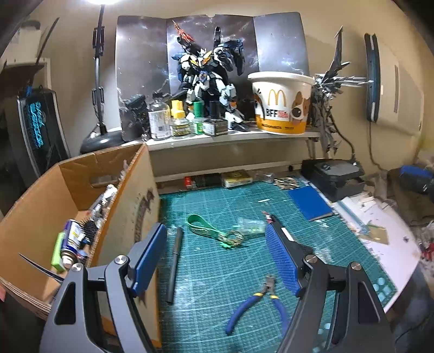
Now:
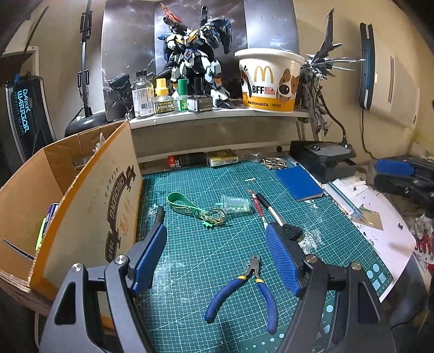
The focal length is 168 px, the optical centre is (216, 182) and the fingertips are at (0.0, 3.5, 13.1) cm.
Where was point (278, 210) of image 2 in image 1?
[291, 230]
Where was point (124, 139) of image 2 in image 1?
[143, 163]
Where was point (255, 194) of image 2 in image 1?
[269, 215]
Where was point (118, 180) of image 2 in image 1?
[141, 204]
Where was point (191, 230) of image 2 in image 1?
[210, 251]
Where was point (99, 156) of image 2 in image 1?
[125, 184]
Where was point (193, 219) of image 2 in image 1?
[212, 240]
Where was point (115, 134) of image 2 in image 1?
[136, 160]
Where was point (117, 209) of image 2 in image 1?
[141, 233]
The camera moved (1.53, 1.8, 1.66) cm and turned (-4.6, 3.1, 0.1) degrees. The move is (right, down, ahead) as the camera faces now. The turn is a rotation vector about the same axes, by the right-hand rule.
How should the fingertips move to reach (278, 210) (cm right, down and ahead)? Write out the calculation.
In image 1: (291, 230)
Lens distortion: too large to triangulate
Depth by eye ≈ 29.2 cm
Right of the camera ≈ 11.4 cm
Down from the camera ≈ 5.2 cm
Offset = (right, down, depth) − fingertips = (11.4, 5.2, 29.2) − (0.0, 3.5, 13.1) = (11.4, 1.7, 16.1) cm
Is that point where the fingertips would close? no
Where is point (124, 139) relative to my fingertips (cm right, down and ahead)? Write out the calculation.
In image 1: (143, 163)
Lens distortion: too large to triangulate
Depth by eye ≈ 26.1 cm
Right of the camera ≈ -16.4 cm
Down from the camera ≈ -7.5 cm
Offset = (right, down, depth) − fingertips = (-16.4, -7.5, 26.1) − (0.0, 3.5, 13.1) = (-16.4, -11.0, 13.0) cm
Is that point where the fingertips would close? no
